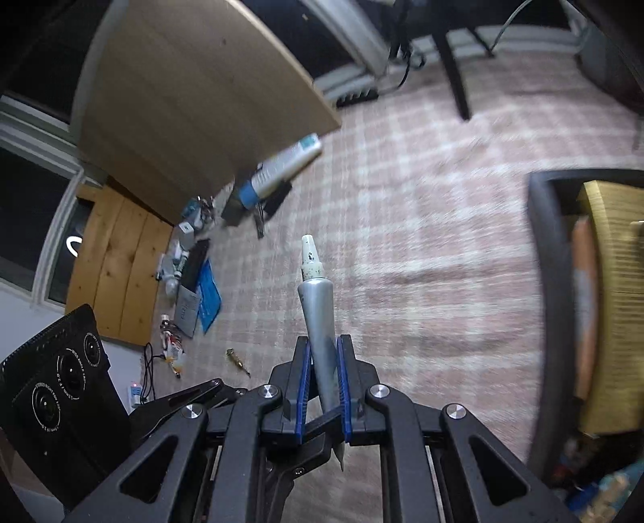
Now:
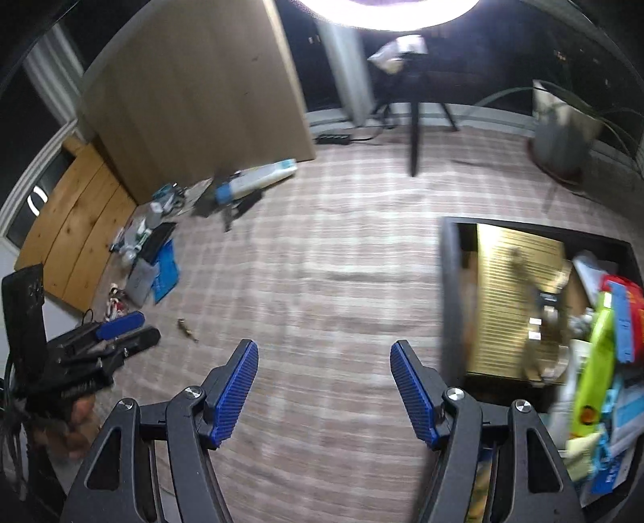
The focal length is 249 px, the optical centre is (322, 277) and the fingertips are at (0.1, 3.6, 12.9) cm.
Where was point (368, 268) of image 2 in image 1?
[439, 262]
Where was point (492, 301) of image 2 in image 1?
[621, 311]
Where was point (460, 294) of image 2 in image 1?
[570, 286]
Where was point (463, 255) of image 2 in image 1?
[562, 224]
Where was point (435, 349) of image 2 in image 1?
[540, 369]
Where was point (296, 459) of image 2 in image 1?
[367, 503]
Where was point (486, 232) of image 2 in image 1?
[600, 196]
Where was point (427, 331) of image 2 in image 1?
[529, 343]
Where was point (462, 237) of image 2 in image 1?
[560, 199]
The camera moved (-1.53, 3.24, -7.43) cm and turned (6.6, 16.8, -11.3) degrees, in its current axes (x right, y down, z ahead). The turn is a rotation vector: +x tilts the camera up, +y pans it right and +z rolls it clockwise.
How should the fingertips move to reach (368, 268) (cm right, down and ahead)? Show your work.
Same point in image 1: (439, 262)
Lens distortion: small
Corrected for the turn = (439, 262) rotated by (-6.6, -16.8, 11.3) degrees = (357, 305)
Parallax in y = 305 - 268 = 37 px
Pixels from centre = 305 - 277 = 28 px
Depth = (focal length · move down - pixels from centre · move ahead) / parallax = (249 · 3.24 - 28 · (-7.43)) / 37 = (806.76 - (-208.04)) / 37 = 1014.8 / 37 = 27.4 cm
Right of the camera = (x - centre x) · depth / focal length = (368 - 322) · 27.4 / 249 = 5.1 cm
Down from the camera = (y - centre y) · depth / focal length = (268 - 277) · 27.4 / 249 = -1.0 cm
From the fingertips = (right, down, depth) - fingertips = (5.1, -1.0, 27.4) - (0.1, 3.6, 12.9) = (5.0, -4.6, 14.5) cm
Between the fingers? no
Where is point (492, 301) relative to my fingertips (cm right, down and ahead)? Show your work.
Same point in image 1: (621, 311)
Lens distortion: too large to triangulate
Estimated depth ≈ 15.2 cm
Right of the camera ≈ 12.6 cm
Down from the camera ≈ 1.8 cm
From the fingertips = (right, down, depth) - fingertips = (12.6, 1.8, 15.2) - (0.1, 3.6, 12.9) = (12.5, -1.8, 2.3) cm
Between the fingers? no
